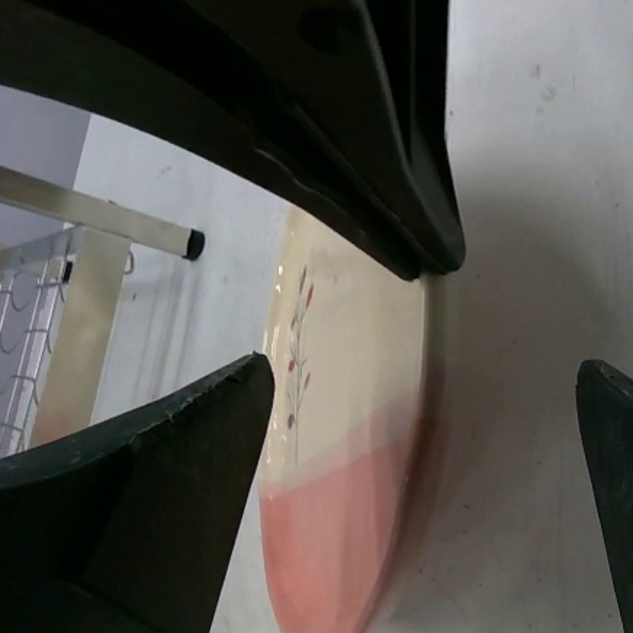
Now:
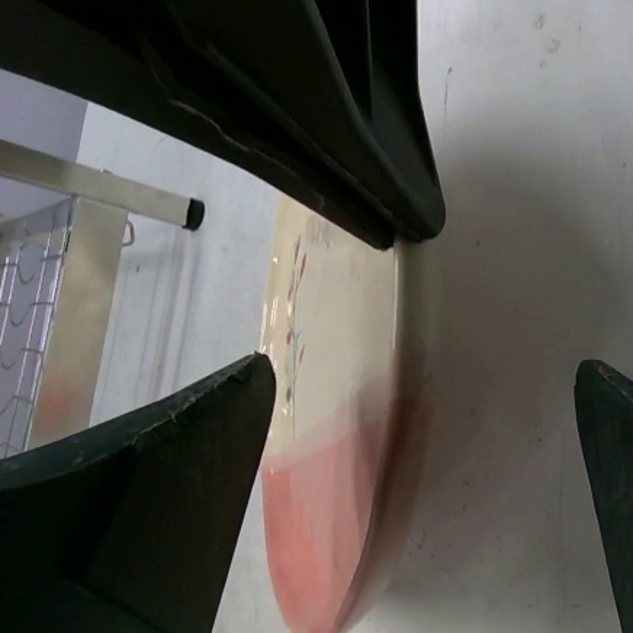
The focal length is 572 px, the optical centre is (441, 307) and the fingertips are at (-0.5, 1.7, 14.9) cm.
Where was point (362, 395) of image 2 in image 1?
[376, 418]
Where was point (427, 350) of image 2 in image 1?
[447, 374]
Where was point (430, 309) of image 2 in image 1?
[447, 333]
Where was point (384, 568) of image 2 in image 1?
[398, 584]
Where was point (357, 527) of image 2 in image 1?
[373, 542]
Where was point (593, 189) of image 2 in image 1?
[588, 224]
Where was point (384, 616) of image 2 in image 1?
out of view
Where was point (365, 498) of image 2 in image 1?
[384, 513]
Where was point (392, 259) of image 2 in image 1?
[418, 289]
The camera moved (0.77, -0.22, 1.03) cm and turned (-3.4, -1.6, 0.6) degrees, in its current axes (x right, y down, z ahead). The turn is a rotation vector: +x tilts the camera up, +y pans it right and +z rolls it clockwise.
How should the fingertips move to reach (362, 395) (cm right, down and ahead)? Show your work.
Match in image 1: (376, 418)
Lens distortion: small
Corrected for the turn = (376, 418) rotated by (3.4, 1.6, -0.6) degrees = (394, 383)
Disparity in x = 394 - 362 = 32 px
Pixels from centre = 394 - 441 = -47 px
Depth = (focal length * move right - pixels from centre * move ahead) / disparity = (572 * 0.77 - (-47) * 1.03) / 32 = (440.44 - (-48.41)) / 32 = 488.85 / 32 = 15.3 cm
Right of the camera = (x - centre x) * depth / focal length = (362 - 441) * 15.3 / 572 = -2.1 cm
Down from the camera = (y - centre y) * depth / focal length = (395 - 307) * 15.3 / 572 = 2.4 cm
Offset = (right, down, depth) - fingertips = (-2.1, 2.4, 15.3) - (-0.5, 1.7, 14.9) = (-1.6, 0.7, 0.4) cm
Between the fingers? yes
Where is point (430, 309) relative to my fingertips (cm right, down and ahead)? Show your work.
Match in image 1: (447, 333)
Lens distortion: small
Corrected for the turn = (447, 333) rotated by (3.4, 1.6, -0.6) degrees = (463, 299)
Disparity in x = 463 - 430 = 33 px
Pixels from centre = 463 - 441 = 22 px
Depth = (focal length * move right - pixels from centre * move ahead) / disparity = (572 * 0.77 - 22 * 1.03) / 33 = (440.44 - 22.66) / 33 = 417.78 / 33 = 12.7 cm
Right of the camera = (x - centre x) * depth / focal length = (430 - 441) * 12.7 / 572 = -0.2 cm
Down from the camera = (y - centre y) * depth / focal length = (309 - 307) * 12.7 / 572 = 0.0 cm
Offset = (right, down, depth) - fingertips = (-0.2, 0.0, 12.7) - (-0.5, 1.7, 14.9) = (0.3, -1.7, -2.2) cm
Between the fingers? no
